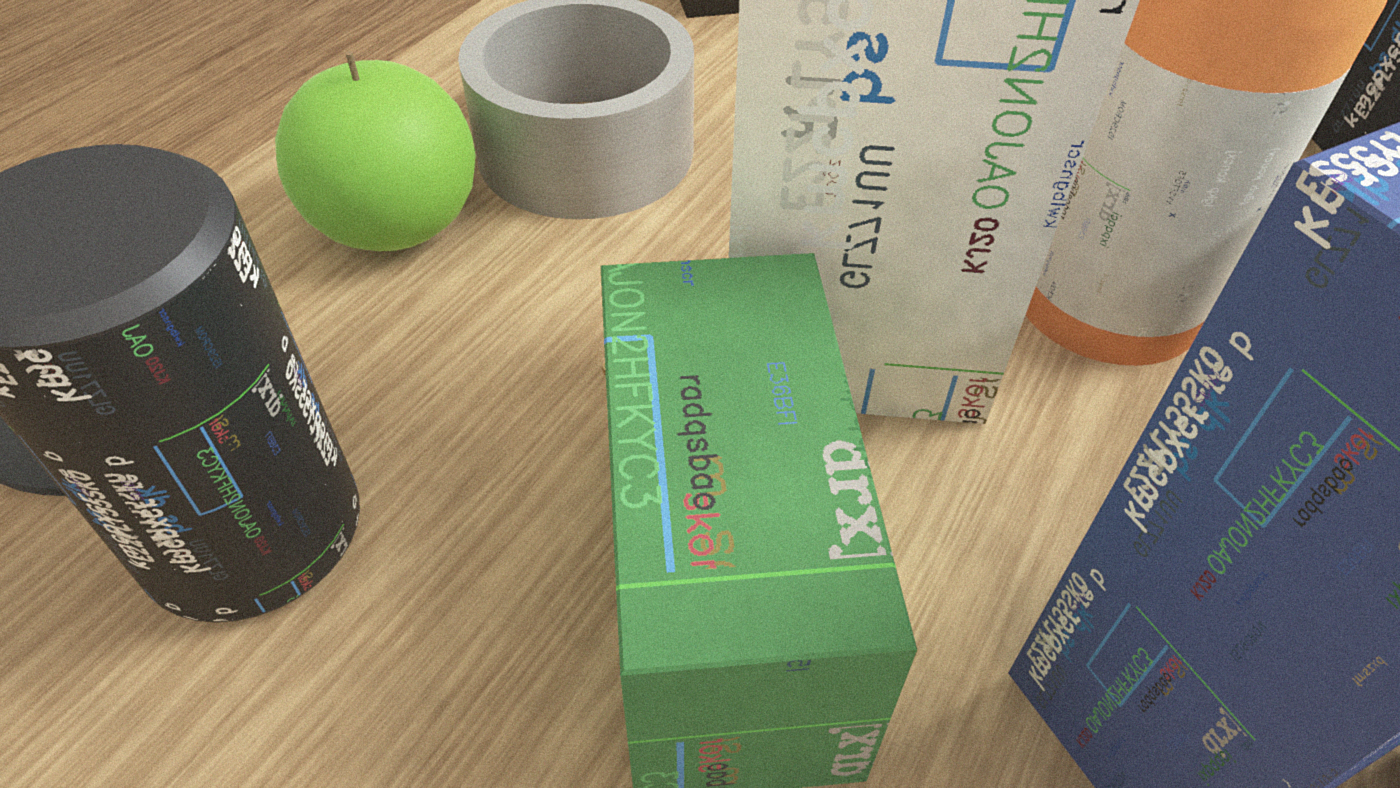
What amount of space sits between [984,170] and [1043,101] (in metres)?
0.023

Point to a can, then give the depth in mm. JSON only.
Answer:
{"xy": [166, 381], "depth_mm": 216}

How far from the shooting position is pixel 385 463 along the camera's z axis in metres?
0.325

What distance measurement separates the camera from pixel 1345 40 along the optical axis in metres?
0.265

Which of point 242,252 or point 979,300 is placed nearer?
point 242,252

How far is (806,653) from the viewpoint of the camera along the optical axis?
201 millimetres

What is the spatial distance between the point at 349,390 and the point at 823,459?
7.45 inches

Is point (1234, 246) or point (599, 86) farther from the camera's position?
point (599, 86)

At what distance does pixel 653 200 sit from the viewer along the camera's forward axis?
41.4 centimetres

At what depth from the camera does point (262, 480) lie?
253 mm

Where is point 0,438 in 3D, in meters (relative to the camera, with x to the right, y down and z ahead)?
(-0.229, 0.015, 0.325)

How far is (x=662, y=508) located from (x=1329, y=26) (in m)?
0.214

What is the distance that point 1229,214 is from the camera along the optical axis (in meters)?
0.306

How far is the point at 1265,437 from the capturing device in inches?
6.70

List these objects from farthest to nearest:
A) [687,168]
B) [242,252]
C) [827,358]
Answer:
[687,168]
[827,358]
[242,252]

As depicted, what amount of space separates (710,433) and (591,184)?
7.40 inches

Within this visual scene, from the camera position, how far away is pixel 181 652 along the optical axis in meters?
0.281

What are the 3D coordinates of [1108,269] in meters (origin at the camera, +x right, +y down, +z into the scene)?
(0.136, -0.041, 0.331)
